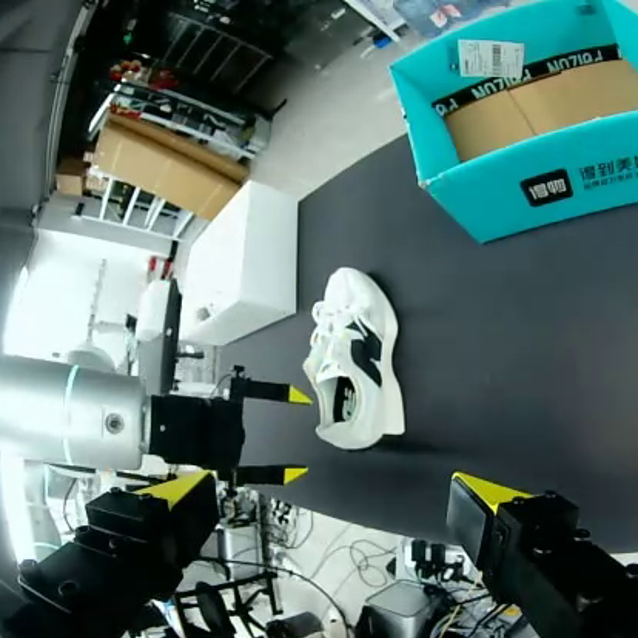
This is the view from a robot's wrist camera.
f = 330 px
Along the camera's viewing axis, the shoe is 0.436 m out.
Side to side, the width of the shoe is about 0.129 m.
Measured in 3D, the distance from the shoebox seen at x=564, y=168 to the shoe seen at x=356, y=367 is 0.355 m.
